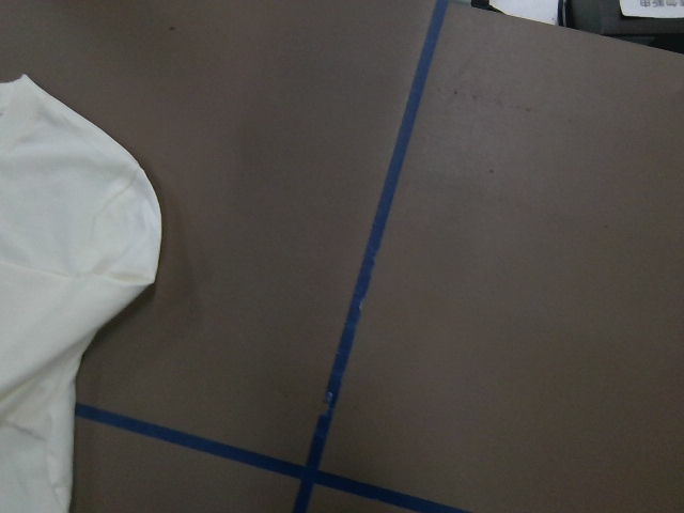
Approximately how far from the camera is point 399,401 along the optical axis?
37.8 centimetres

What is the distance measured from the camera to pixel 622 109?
1.313ft

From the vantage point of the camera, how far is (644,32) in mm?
443

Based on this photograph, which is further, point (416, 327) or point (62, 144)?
point (62, 144)

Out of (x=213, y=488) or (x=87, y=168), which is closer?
(x=213, y=488)

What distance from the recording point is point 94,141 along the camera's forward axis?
40.9 cm

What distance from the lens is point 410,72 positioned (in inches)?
16.14

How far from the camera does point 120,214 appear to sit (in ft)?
1.316

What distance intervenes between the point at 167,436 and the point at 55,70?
32.0 cm

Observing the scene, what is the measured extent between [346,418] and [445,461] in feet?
0.262

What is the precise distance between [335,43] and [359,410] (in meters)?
0.300

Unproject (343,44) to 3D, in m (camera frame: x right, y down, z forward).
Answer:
(0.000, -0.177, 0.415)

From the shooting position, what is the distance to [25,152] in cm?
41.1

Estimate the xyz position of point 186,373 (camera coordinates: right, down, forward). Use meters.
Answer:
(-0.122, 0.093, 0.386)

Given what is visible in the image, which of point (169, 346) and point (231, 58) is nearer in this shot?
point (169, 346)

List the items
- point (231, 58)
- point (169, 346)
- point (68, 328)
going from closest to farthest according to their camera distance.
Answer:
point (68, 328) < point (169, 346) < point (231, 58)

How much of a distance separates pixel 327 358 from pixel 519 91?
0.875 feet

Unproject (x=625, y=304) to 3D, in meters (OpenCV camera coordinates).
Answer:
(0.218, 0.038, 0.382)

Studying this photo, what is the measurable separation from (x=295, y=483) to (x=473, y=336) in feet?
0.576

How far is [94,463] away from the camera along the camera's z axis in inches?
14.89

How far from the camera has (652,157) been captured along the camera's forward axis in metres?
0.395

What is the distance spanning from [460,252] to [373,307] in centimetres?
8.1

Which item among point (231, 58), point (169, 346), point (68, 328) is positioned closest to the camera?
point (68, 328)
